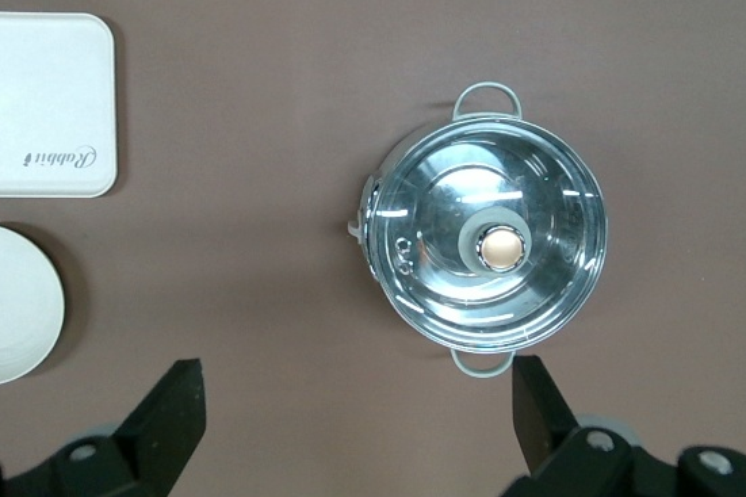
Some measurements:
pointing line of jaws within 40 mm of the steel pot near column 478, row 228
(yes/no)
no
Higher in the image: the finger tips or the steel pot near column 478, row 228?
the steel pot near column 478, row 228
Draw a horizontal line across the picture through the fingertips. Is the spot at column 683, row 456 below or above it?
below
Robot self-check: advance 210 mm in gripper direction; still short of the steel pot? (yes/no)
yes
